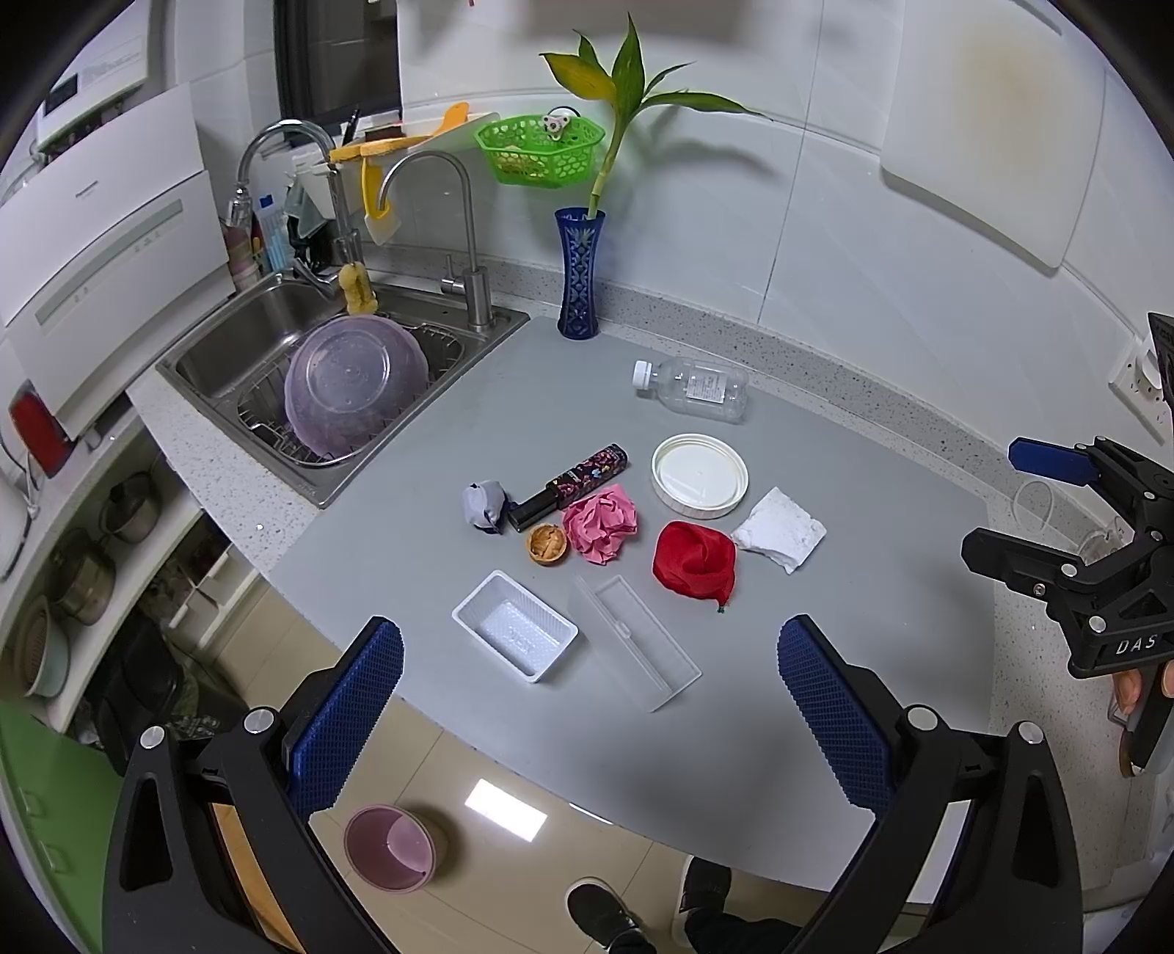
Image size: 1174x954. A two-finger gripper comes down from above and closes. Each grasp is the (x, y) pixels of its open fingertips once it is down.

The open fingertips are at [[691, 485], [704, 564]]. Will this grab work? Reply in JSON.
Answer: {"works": false, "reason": "finger_hits_object"}

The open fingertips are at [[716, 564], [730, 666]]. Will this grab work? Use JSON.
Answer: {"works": false, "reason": "finger_hits_object"}

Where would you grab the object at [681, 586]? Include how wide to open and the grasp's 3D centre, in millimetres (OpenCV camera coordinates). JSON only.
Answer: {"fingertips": [[686, 609], [710, 524]], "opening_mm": 84, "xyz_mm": [86, 53, 353]}

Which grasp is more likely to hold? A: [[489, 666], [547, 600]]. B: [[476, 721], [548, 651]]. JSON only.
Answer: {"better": "A", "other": "finger_hits_object"}

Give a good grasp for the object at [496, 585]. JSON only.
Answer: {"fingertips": [[488, 666], [545, 597]]}

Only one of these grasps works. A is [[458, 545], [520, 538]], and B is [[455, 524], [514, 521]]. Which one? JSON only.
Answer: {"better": "B", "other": "slips"}

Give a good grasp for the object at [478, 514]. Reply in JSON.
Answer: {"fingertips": [[456, 524], [518, 508]]}

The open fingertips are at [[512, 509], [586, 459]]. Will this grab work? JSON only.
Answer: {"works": false, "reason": "misses"}

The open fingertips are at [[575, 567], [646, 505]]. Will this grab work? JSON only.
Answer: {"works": true}

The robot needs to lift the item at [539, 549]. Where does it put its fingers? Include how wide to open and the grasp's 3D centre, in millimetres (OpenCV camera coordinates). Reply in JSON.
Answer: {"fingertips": [[579, 490], [607, 570]], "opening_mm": 82, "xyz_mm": [0, 24, 372]}

